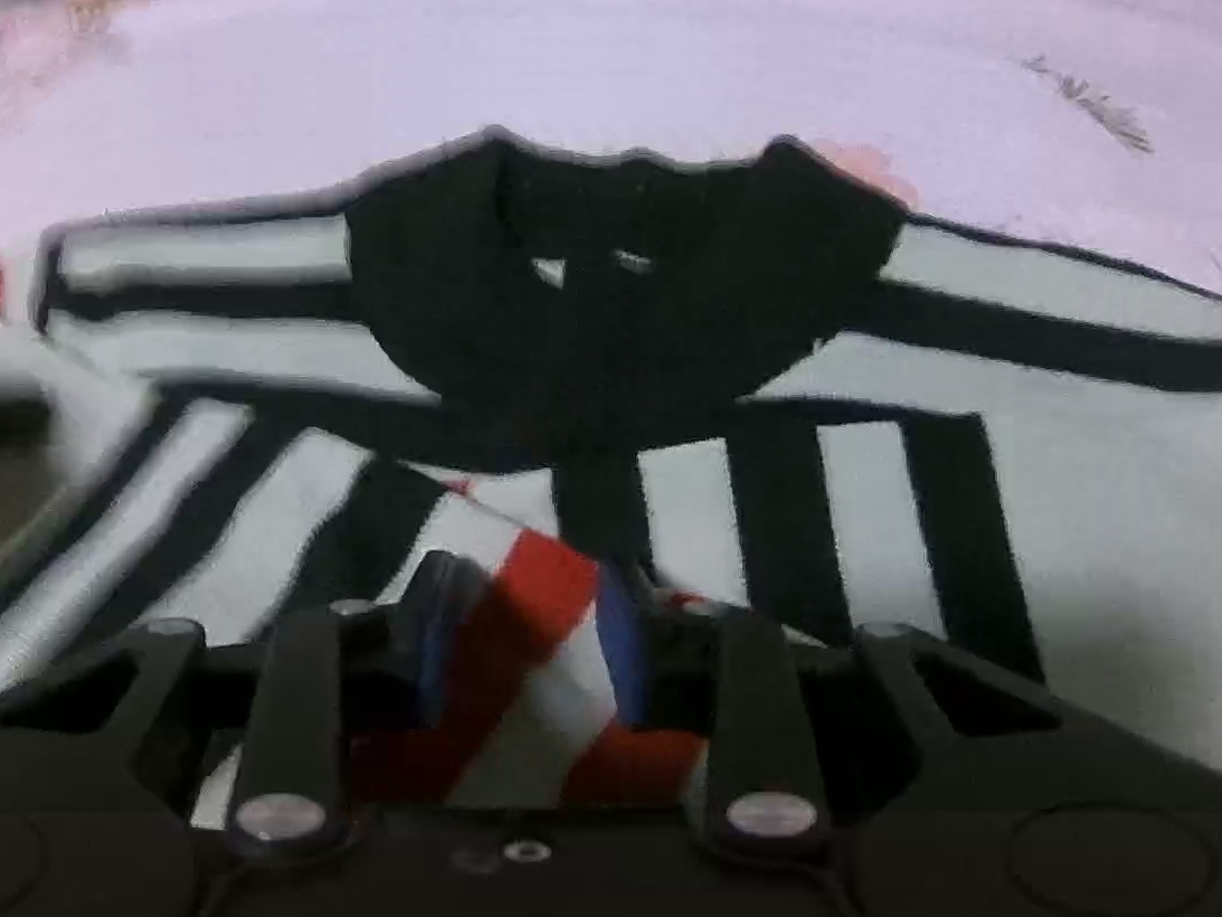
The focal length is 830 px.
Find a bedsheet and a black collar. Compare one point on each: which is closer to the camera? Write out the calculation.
Bedsheet: at (186, 84), depth ≈ 33.8 cm
Black collar: at (707, 281), depth ≈ 21.4 cm
Compare the depths: 21.4 < 33.8
Answer: black collar
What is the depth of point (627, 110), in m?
0.270
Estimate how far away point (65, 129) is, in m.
0.337
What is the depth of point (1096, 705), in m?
0.126
